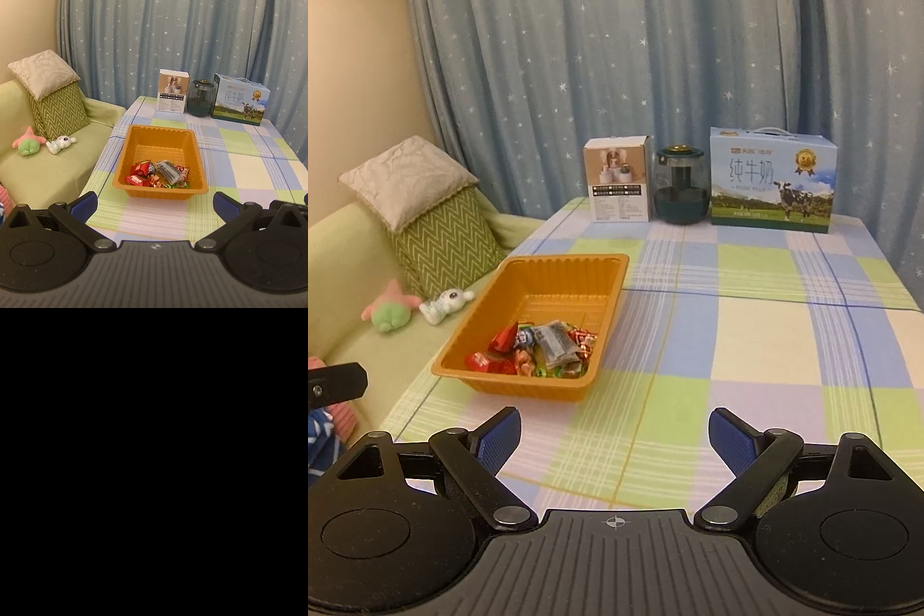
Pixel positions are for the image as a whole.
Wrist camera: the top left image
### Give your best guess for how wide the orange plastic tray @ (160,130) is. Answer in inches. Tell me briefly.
The orange plastic tray @ (160,130) measures 8.5 in across.

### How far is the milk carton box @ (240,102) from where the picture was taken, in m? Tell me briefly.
The milk carton box @ (240,102) sits 0.763 m from the camera.

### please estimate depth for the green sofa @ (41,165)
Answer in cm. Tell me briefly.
The green sofa @ (41,165) is at a depth of 90.5 cm.

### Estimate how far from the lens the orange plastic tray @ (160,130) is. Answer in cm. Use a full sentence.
From the viewpoint of this photo, the orange plastic tray @ (160,130) is 58.0 cm away.

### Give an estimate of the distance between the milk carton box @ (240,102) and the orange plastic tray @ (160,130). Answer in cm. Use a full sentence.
The actual distance between the milk carton box @ (240,102) and the orange plastic tray @ (160,130) is close to 46.6 cm.

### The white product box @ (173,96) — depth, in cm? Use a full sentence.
From where the picture was taken, the white product box @ (173,96) is about 79.2 cm away.

